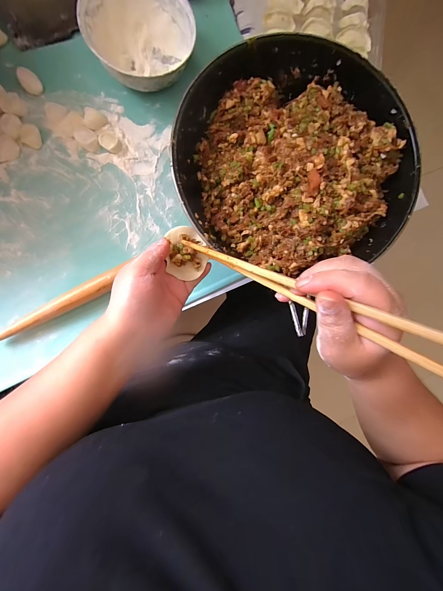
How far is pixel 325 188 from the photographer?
0.314m

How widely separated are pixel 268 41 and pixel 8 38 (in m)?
0.363

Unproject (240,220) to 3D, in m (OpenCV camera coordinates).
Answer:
(0.026, -0.105, 0.354)

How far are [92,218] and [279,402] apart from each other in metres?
0.348

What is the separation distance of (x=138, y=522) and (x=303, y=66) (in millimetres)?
512

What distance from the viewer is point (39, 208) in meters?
0.358

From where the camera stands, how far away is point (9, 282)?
34.9cm

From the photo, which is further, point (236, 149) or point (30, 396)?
point (236, 149)

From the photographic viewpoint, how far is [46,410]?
0.213 metres

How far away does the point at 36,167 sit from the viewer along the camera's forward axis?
360 mm

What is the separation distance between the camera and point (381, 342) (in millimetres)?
166

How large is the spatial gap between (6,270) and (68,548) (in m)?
0.346

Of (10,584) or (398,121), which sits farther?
(398,121)

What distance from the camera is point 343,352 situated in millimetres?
180

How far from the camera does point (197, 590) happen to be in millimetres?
127

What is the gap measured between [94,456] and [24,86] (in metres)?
0.477

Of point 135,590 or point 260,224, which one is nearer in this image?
point 135,590

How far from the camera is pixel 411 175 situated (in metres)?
0.329

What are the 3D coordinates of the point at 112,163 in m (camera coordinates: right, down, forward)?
(-0.160, -0.194, 0.373)

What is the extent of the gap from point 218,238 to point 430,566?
1.085 ft

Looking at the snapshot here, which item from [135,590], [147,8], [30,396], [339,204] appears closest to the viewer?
[135,590]

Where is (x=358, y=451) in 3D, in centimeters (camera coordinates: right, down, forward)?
(11.8, 13.4, 21.8)

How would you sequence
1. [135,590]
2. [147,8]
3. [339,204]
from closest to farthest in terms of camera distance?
[135,590], [339,204], [147,8]
